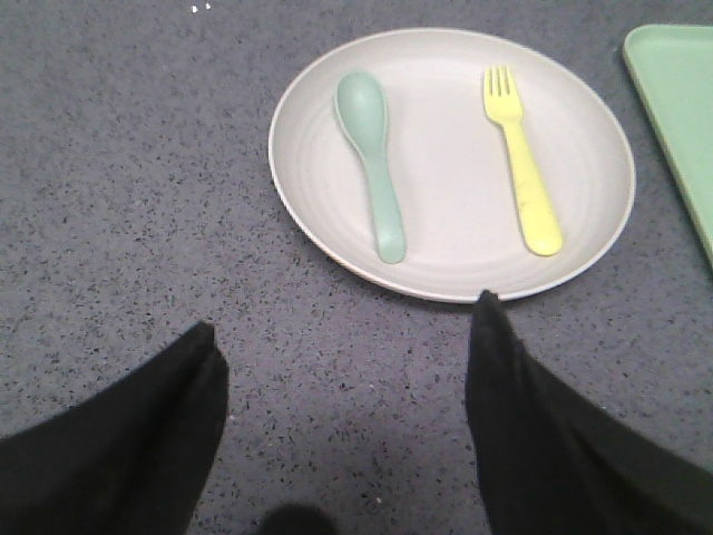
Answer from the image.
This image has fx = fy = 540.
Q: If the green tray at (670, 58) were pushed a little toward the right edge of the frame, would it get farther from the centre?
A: yes
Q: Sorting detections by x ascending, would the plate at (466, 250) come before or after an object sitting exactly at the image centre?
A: after
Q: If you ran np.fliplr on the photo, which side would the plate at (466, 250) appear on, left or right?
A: left
